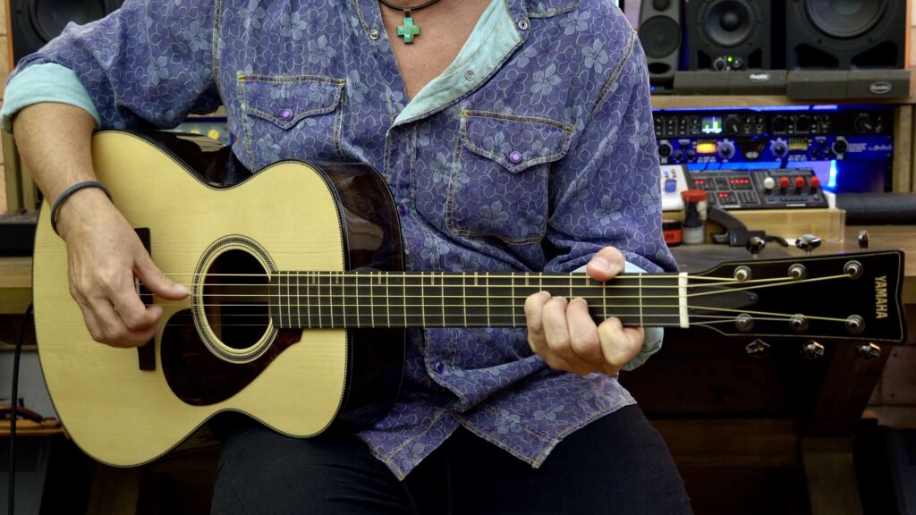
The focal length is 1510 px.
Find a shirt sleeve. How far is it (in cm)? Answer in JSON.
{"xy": [611, 180], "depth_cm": 185.4}
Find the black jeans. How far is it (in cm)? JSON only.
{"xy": [454, 476], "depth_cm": 179.0}
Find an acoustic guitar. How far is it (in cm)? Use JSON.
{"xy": [347, 298], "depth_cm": 172.7}
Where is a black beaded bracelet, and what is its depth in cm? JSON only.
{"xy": [72, 192], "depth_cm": 184.2}
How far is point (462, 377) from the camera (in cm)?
181.3
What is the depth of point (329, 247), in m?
1.747
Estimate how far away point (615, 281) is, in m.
1.645
